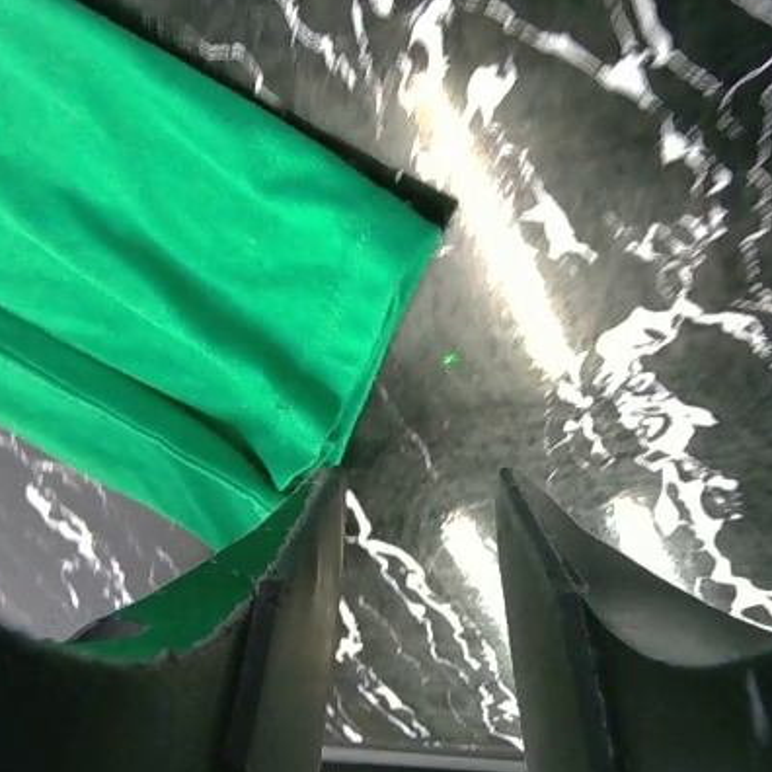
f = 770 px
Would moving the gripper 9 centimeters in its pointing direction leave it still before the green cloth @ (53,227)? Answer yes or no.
yes
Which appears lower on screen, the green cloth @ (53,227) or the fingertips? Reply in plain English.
In the picture, the fingertips appear lower than the green cloth @ (53,227).
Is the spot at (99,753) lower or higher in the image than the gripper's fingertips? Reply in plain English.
The spot at (99,753) is lower in the image.
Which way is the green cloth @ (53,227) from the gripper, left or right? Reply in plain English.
I'd say left.
